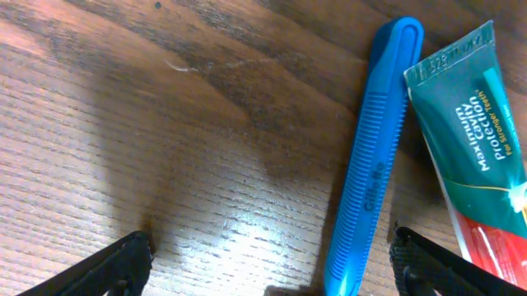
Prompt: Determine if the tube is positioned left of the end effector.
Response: No

